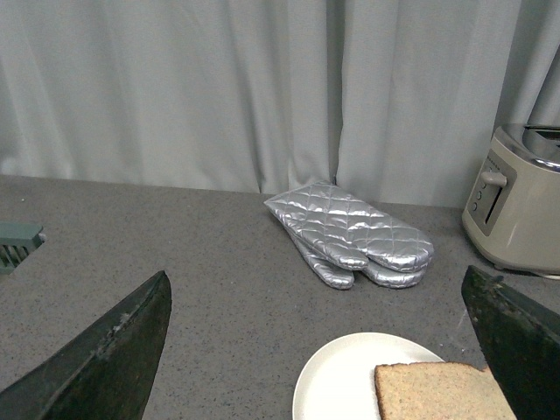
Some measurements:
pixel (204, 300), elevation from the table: 0.0 cm
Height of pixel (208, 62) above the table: 24.7 cm
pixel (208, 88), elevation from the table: 20.4 cm
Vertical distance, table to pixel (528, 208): 11.4 cm
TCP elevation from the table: 28.4 cm
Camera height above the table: 35.5 cm
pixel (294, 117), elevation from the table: 16.6 cm
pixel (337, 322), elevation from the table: 0.0 cm
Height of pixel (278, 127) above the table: 13.6 cm
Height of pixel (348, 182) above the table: 4.7 cm
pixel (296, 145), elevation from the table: 11.3 cm
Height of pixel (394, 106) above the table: 19.1 cm
